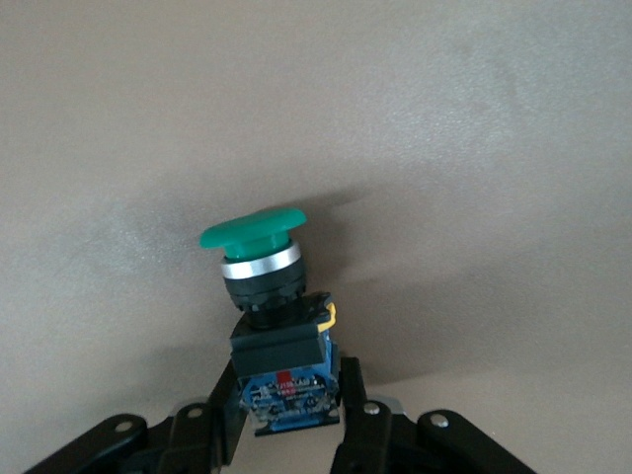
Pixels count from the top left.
Is the distance from the camera to the spot at (x=200, y=324) greater than the distance to the spot at (x=535, y=116)? Yes.
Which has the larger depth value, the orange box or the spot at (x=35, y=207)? Can't see any orange box.
Need depth of the green cap from the camera. A rough figure will do. 0.12 m.
Report the point-to-point distance between the spot at (x=36, y=42) and the spot at (x=138, y=99). A rough figure will do. 0.05 m.
